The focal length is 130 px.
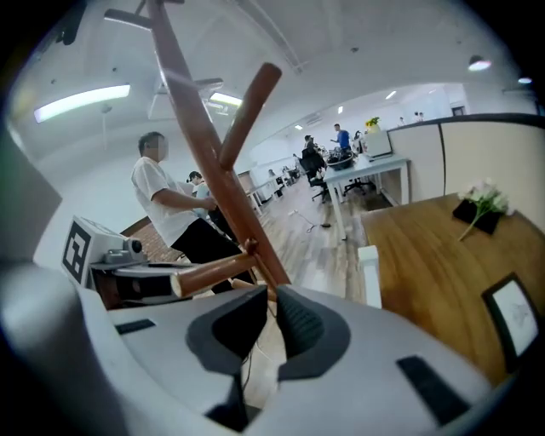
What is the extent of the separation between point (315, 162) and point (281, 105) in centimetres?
225.0

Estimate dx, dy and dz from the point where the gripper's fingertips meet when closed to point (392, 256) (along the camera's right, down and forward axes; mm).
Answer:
(291, 39, 133)

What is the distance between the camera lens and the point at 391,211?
1.200ft

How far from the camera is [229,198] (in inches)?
4.75

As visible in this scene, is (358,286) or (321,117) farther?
(321,117)

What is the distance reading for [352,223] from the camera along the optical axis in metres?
1.561

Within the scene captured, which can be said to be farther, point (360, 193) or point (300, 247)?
point (360, 193)

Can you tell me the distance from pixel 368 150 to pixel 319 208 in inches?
55.06

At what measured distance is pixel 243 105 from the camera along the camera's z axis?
81mm

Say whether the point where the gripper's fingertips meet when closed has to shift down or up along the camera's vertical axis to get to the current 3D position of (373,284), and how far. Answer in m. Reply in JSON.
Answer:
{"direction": "down", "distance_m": 0.035}

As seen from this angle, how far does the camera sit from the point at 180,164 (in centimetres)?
250.5

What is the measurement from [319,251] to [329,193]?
69.35 inches

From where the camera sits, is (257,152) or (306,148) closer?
(306,148)

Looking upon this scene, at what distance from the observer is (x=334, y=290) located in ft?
3.031

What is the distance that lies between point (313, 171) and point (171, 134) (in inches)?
136.73

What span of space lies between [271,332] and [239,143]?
4.094ft

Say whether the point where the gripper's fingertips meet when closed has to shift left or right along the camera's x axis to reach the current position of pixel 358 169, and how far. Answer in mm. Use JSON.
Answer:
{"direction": "right", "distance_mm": 762}

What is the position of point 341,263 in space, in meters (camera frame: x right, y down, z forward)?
(0.650, 0.434, 1.119)

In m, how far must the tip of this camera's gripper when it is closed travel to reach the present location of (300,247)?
1.607

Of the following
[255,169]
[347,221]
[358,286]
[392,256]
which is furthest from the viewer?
[255,169]

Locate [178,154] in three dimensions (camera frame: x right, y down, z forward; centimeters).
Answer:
(-225.5, -150.7, 244.0)

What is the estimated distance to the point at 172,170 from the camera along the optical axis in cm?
233.8

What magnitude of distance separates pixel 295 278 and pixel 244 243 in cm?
125.8

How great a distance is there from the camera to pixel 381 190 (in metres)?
1.722

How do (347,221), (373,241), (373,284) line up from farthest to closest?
(347,221) > (373,241) > (373,284)

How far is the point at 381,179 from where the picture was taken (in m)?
1.666

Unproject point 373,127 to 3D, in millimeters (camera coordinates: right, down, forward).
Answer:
(1078, -992, 1018)
